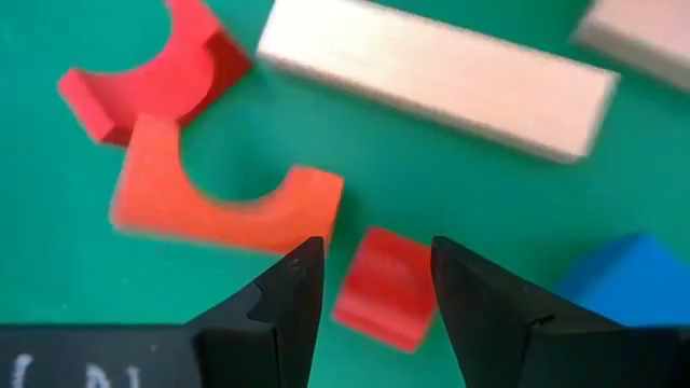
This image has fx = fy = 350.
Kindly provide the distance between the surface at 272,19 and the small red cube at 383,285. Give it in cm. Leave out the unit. 10.6
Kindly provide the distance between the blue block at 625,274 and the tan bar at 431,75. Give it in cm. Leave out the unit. 8.6
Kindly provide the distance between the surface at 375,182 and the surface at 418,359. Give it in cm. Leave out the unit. 6.7
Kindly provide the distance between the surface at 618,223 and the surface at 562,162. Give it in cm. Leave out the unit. 2.9
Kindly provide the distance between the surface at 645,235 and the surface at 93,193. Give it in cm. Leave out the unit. 20.9
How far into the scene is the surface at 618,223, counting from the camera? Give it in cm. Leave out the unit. 12.0
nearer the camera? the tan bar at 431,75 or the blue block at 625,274 blue block
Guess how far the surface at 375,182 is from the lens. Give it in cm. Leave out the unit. 13.4
